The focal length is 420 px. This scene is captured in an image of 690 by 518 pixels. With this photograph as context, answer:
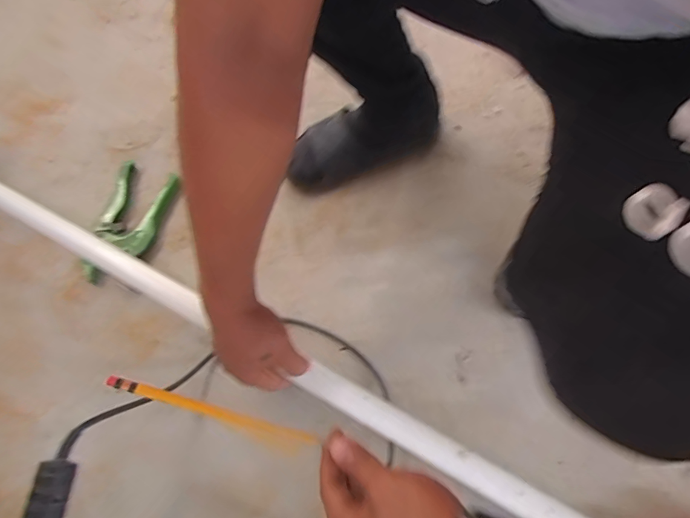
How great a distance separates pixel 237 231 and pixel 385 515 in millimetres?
232

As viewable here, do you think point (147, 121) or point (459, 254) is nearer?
point (459, 254)

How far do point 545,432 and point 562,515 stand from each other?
10.6 centimetres

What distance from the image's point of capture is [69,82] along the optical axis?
2.674ft

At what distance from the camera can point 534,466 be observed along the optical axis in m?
0.47

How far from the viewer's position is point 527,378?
0.51 meters

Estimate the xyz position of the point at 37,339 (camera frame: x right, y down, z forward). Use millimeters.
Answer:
(-409, 106, 565)

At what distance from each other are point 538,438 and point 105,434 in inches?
19.93

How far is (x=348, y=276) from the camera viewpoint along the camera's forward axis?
0.59 meters

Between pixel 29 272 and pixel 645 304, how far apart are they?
2.461 feet

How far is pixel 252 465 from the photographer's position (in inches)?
19.29

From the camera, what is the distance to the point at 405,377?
523 millimetres

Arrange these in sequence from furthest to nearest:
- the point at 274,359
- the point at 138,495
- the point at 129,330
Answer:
the point at 129,330
the point at 138,495
the point at 274,359

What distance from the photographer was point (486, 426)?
0.49 m

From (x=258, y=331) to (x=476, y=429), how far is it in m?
0.28

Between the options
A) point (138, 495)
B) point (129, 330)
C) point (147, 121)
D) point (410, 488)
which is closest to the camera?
point (410, 488)

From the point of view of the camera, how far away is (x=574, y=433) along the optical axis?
19.19 inches

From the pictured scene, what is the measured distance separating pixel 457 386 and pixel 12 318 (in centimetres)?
60.7

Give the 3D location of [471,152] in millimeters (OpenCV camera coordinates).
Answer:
(203, -169, 677)

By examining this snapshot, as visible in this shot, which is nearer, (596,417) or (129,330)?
(596,417)

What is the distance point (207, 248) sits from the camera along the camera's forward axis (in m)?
0.37

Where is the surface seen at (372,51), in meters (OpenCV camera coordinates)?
(0.038, -0.289, 0.592)

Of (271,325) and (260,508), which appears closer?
(271,325)
